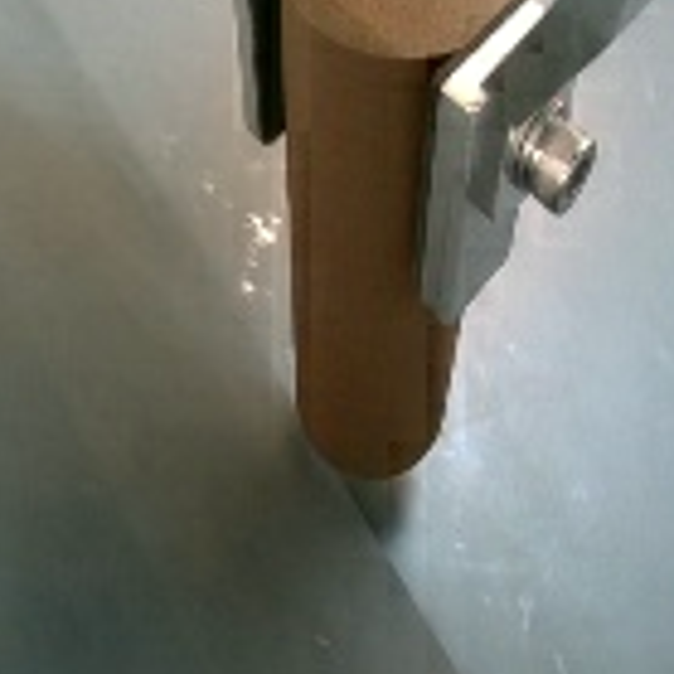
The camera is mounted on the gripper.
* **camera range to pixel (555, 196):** 11.1 cm
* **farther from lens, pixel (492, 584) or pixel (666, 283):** pixel (666, 283)
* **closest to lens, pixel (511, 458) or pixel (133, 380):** pixel (133, 380)
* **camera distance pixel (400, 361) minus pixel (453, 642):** -4.8 cm
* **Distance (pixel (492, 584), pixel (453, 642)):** 1.7 cm
